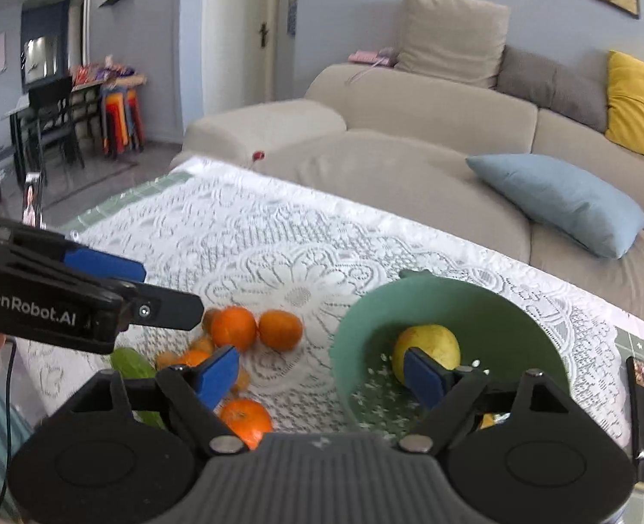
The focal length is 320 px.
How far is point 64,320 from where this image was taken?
71mm

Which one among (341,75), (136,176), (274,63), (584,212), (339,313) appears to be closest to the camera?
(339,313)

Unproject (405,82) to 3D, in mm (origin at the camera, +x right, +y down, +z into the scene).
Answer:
(334, -726, 1128)

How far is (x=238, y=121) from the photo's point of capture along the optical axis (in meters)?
0.943

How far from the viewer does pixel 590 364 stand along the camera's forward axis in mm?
292

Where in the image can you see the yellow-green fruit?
(430,342)

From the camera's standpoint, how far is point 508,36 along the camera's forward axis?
0.919 m

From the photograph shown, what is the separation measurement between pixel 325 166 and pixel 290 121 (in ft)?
1.310

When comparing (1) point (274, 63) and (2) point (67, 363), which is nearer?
(2) point (67, 363)

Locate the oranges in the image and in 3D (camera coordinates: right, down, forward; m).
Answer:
[235, 327], at (-0.080, 0.060, 0.287)

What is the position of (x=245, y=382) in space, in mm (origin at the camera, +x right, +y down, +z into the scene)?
(-67, 105, 264)

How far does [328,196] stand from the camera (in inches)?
24.60

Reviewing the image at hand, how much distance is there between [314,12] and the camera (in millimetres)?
1305

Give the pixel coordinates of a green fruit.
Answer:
[134, 364]

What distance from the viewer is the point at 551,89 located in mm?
852

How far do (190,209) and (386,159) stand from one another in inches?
20.13

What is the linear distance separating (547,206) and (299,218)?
1.738 feet

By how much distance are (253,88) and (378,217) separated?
2721mm

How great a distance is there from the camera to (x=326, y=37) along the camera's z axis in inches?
53.14

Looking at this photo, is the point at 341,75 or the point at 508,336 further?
the point at 341,75
